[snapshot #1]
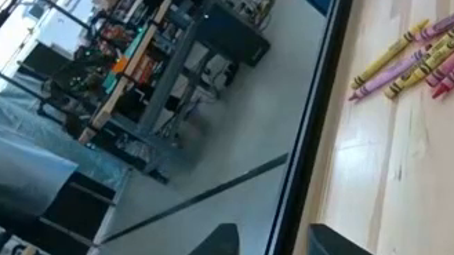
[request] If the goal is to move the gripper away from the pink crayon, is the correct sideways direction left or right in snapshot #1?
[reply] left
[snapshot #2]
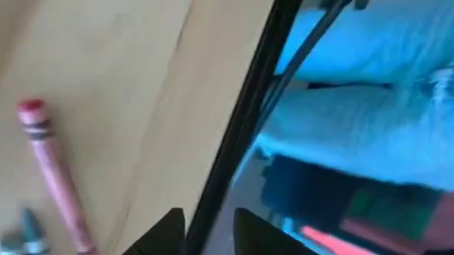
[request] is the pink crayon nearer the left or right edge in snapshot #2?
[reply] left
